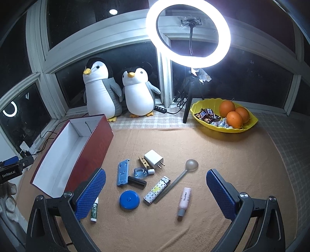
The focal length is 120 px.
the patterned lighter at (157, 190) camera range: 10.6in
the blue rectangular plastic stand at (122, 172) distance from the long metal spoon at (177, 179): 5.9in
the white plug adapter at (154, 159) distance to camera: 12.7in
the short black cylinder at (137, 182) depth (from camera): 11.3in
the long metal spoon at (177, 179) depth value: 11.5in
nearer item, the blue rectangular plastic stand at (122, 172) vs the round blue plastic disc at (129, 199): the round blue plastic disc
